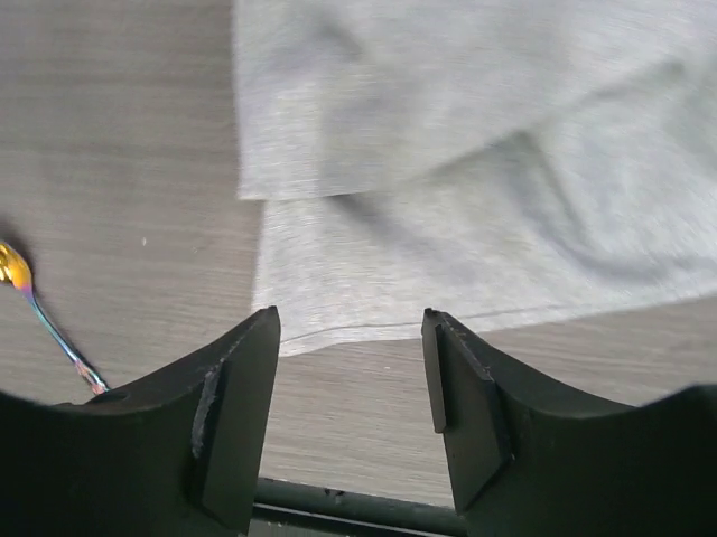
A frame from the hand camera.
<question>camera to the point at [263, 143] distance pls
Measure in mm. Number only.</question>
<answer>253</answer>
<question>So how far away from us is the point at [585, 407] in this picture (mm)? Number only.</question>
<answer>67</answer>
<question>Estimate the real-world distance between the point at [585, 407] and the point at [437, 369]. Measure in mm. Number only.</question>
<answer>71</answer>
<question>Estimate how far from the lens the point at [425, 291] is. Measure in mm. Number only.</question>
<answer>266</answer>
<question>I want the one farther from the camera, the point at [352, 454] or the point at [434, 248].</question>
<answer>point at [352, 454]</answer>
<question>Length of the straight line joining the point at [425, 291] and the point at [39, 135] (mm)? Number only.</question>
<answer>258</answer>
